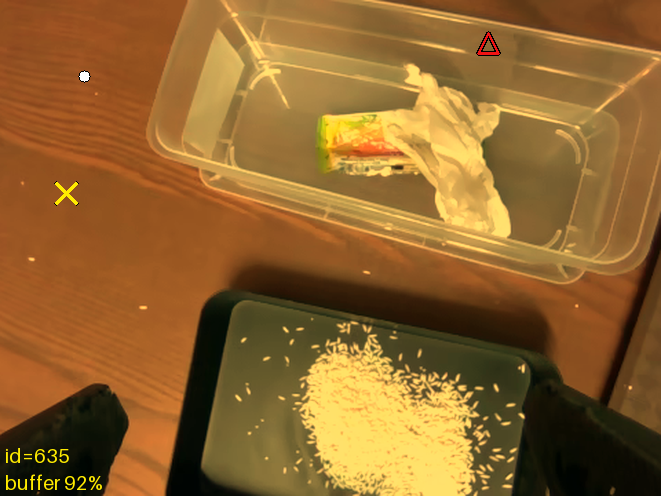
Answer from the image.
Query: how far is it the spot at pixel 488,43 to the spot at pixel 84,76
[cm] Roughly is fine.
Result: approximately 38 cm
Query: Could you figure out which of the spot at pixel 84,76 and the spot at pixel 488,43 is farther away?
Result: the spot at pixel 84,76
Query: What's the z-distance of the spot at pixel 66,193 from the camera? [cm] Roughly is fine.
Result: approximately 43 cm
